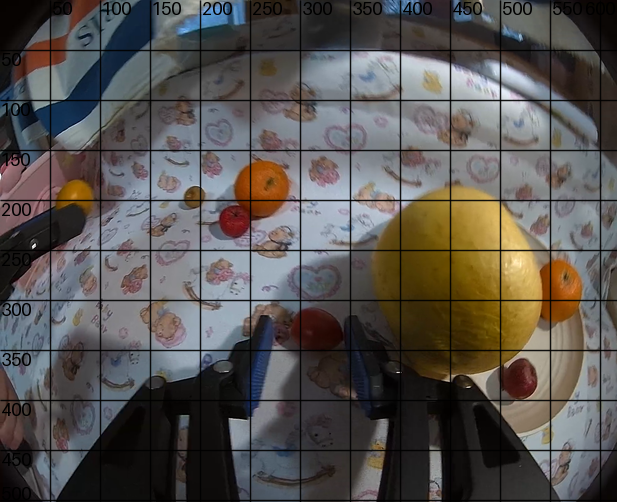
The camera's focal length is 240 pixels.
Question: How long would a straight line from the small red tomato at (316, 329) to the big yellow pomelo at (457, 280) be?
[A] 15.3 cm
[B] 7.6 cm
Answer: [B]

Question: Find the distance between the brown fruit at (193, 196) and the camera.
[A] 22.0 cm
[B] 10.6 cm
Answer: [A]

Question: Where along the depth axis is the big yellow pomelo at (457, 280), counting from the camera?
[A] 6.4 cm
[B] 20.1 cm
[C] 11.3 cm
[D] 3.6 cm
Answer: [A]

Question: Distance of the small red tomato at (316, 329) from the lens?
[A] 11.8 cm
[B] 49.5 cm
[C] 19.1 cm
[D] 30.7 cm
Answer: [A]

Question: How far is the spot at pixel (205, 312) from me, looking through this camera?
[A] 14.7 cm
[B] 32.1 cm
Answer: [A]

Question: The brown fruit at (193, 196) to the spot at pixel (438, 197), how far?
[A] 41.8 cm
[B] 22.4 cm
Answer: [B]

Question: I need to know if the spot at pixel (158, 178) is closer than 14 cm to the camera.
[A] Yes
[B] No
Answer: [B]

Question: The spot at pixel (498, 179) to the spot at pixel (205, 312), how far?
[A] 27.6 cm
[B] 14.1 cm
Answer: [A]

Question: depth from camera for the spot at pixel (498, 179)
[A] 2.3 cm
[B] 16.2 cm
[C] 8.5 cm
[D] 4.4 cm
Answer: [B]

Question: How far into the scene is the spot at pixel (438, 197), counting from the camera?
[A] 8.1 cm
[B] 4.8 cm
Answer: [A]

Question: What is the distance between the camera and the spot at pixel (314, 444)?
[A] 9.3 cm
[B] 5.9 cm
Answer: [A]

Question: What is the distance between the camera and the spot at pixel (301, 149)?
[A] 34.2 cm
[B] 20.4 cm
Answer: [B]

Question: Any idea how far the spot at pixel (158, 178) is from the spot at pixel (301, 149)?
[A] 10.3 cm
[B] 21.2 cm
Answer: [B]

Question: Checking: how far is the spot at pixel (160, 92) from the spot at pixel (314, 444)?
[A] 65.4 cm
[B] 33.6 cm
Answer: [B]

